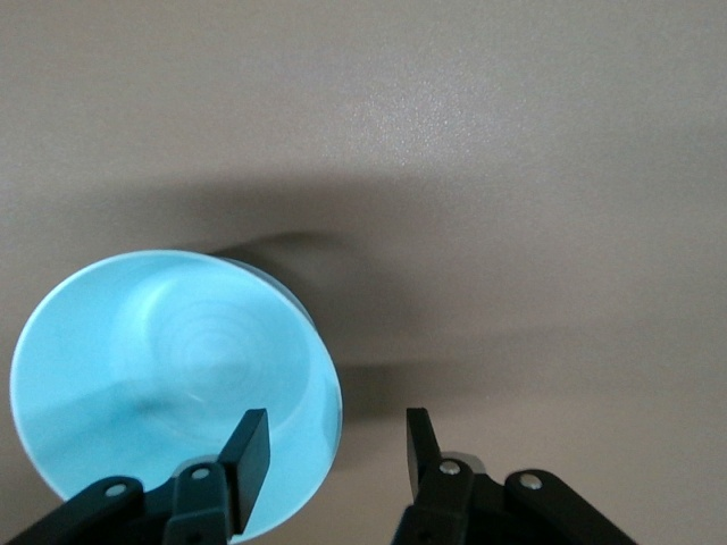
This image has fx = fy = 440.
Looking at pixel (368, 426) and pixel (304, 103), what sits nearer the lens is pixel (304, 103).
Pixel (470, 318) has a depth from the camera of 7.9 in.
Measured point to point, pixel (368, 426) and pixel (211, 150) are 5.8 in apart.
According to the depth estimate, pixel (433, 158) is 7.3 in from the camera.
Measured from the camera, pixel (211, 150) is 7.3 in away.
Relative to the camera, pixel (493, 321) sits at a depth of 8.0 in.
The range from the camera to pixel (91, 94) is 7.1 in.
